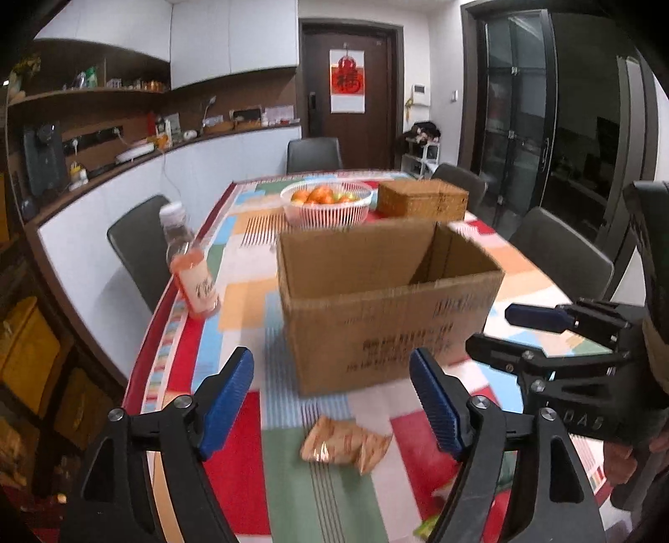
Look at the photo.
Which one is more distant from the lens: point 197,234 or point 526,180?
point 526,180
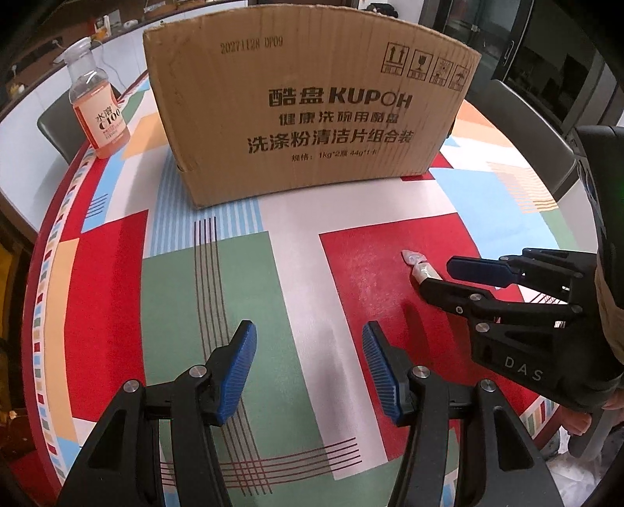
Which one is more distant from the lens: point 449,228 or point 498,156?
point 498,156
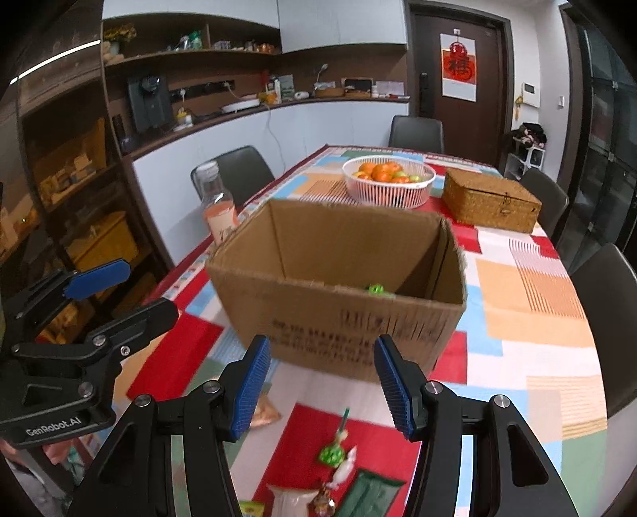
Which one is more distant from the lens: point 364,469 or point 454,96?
point 454,96
